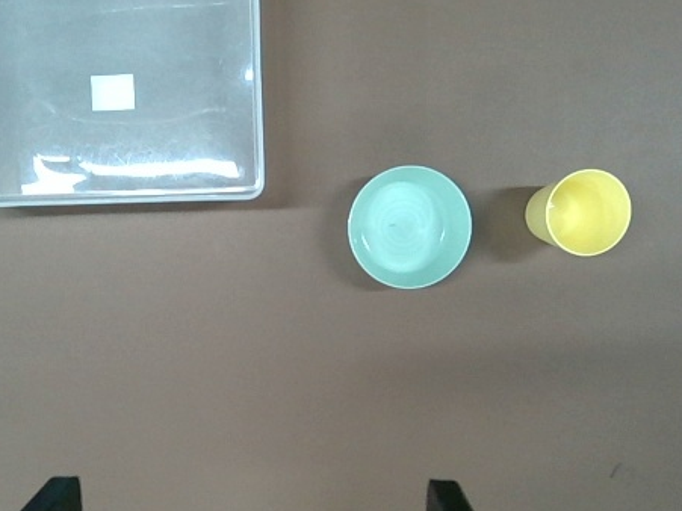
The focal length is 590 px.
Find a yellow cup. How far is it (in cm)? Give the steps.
Position in the image: (589, 213)
Edge pixels: (562, 179), (600, 255)
Size in pixels = √((600 - 562)² + (255 - 179)²) = 85 px
Actual size ≈ 8.2 cm
Distance = focal length × actual size / size in pixels = 590 × 8.2 / 85 = 56.9 cm
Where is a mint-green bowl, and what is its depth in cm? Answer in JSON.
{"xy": [407, 227], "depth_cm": 61.0}
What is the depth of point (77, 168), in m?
0.617
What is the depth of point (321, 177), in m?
0.610
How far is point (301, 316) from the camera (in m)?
0.627
